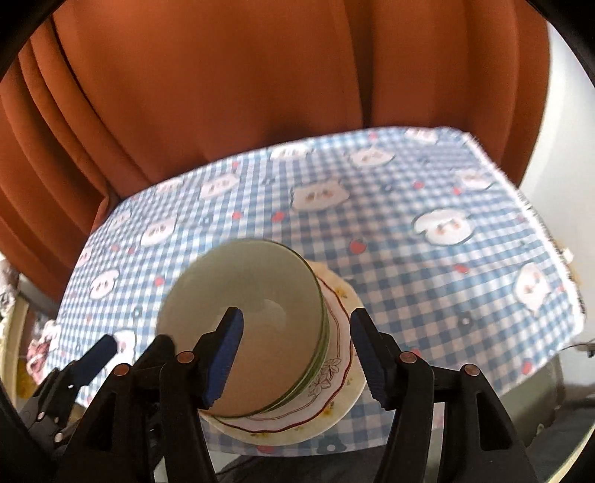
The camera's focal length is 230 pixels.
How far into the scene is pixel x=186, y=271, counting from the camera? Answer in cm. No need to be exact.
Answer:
17 centimeters
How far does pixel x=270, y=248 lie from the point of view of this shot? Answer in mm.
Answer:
168 millimeters
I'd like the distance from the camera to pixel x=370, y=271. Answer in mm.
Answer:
287 millimeters
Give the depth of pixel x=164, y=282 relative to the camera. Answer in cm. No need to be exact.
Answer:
34 centimeters
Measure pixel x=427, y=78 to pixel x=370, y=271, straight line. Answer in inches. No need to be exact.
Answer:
20 inches
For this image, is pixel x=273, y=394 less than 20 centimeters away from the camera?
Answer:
Yes
